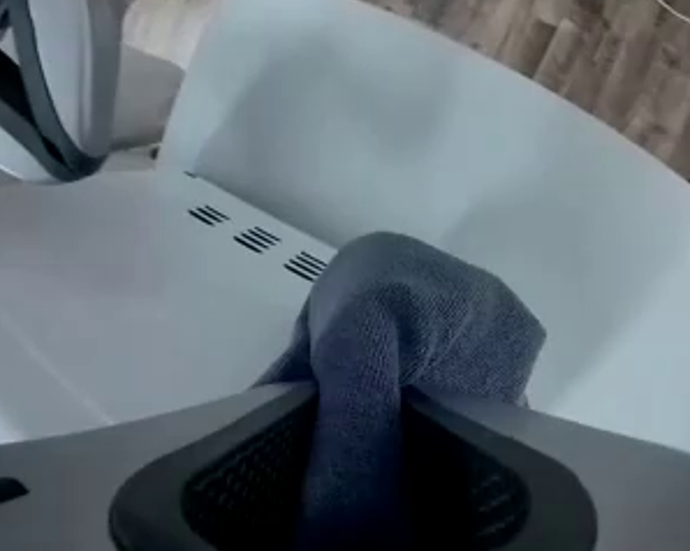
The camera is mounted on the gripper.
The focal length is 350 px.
What's the length of the vector from the spot at (431, 369) to the spot at (341, 75) in inches? Digits only.

9

Does the spot at (427, 163) lie farther from the camera than the spot at (144, 200)? Yes or no?

Yes.

nearer the camera? the spot at (431, 369) or the spot at (341, 75)

spot at (431, 369)

What distance is there between the spot at (603, 292) and the spot at (144, 200) in inches? Digits only.

15

Give me the direct distance from the spot at (427, 163) to the spot at (283, 174). Give it in inches. Digits only.

5

